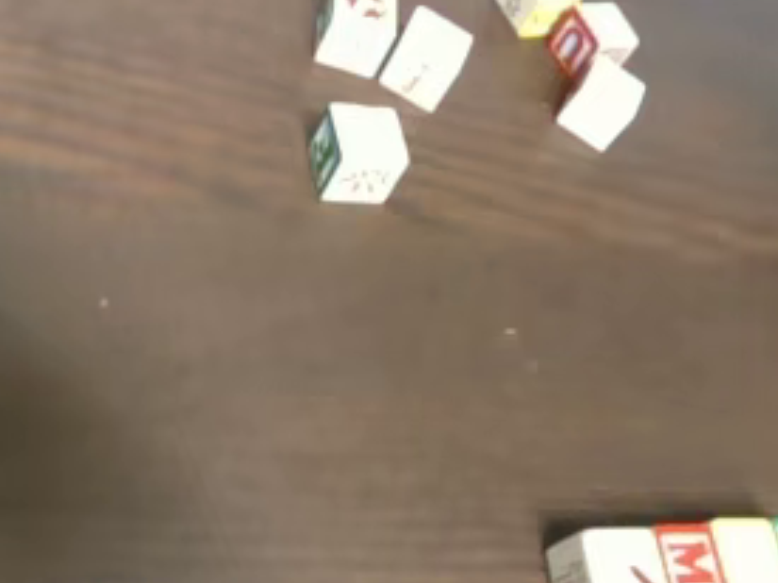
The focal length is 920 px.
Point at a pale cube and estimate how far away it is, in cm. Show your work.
Location: (428, 55)
Endpoints: (408, 98), (447, 20)
Size in pixels = √((447 − 408)² + (98 − 20)²) = 87 px
True size ≈ 4.0 cm
Depth = focal length × true size ÷ size in pixels = 920 × 4.0 ÷ 87 = 42.3 cm
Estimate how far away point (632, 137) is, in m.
0.498
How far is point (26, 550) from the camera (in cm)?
28.5
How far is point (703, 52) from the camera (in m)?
0.564
